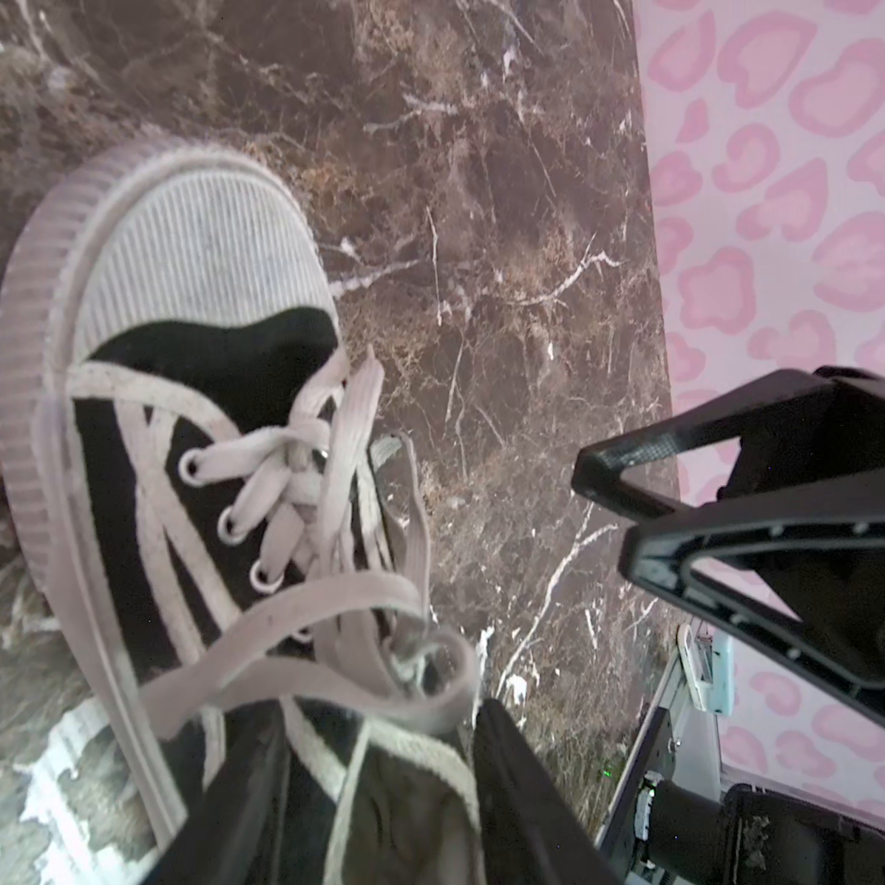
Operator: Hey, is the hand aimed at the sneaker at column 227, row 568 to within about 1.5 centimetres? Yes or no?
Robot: No
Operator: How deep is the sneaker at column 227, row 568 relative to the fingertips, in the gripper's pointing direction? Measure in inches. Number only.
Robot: 1.3
